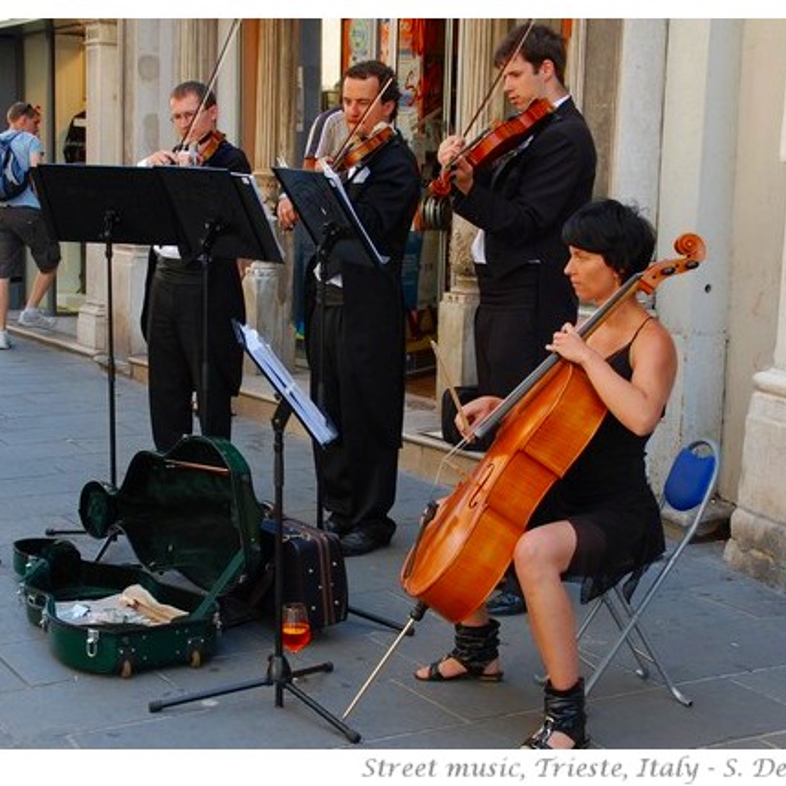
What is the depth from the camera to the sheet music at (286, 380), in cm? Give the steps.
Opposite edges: (235, 322), (331, 444)
Real size across the line of sight ≈ 41.6 cm
Size in pixels = √((331 − 235)² + (444 − 322)²) = 155 px
Focal length ≈ 1440 px
Distance = focal length × real size / size in pixels = 1440 × 41.6 / 155 = 386.5 cm
